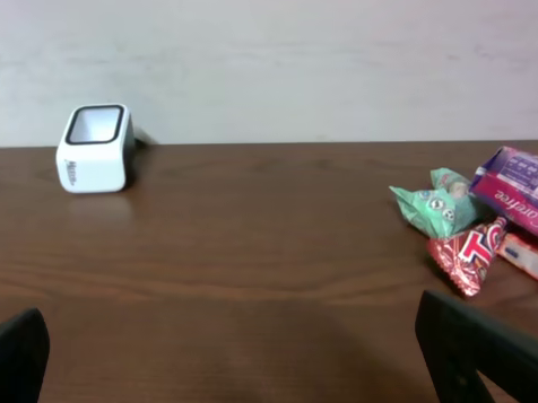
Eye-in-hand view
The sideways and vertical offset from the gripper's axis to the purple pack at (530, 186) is 26.2 centimetres right and 4.9 centimetres down.
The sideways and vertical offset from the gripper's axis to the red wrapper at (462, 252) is 20.3 centimetres right and 9.8 centimetres down.
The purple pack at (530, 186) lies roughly 34.3 centimetres from the fingertips.
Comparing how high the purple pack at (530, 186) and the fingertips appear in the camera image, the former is higher.
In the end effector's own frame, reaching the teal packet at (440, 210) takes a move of 21.7 centimetres right, 9.2 centimetres down and 25.7 centimetres forward.
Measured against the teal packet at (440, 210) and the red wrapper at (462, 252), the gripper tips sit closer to the red wrapper.
